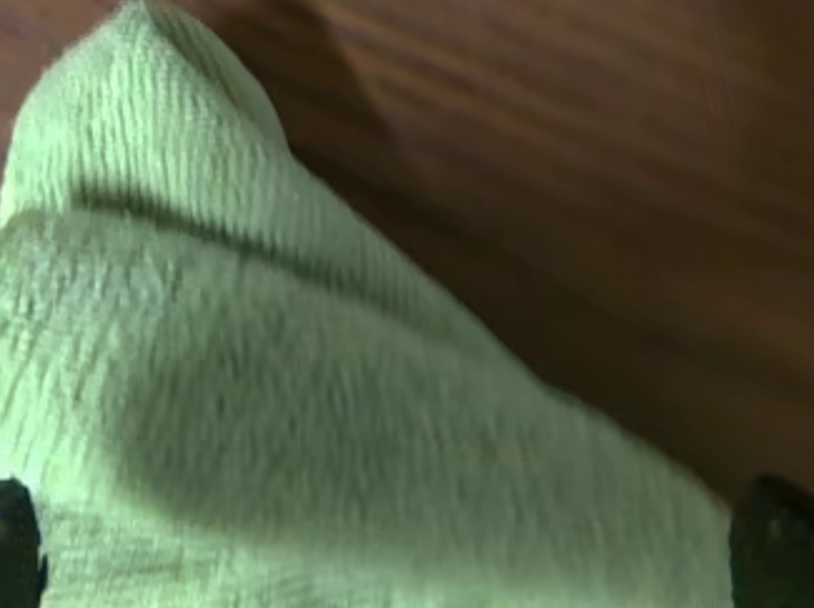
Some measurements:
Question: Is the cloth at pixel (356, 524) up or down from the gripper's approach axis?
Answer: Down

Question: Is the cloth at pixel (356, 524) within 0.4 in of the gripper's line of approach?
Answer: No

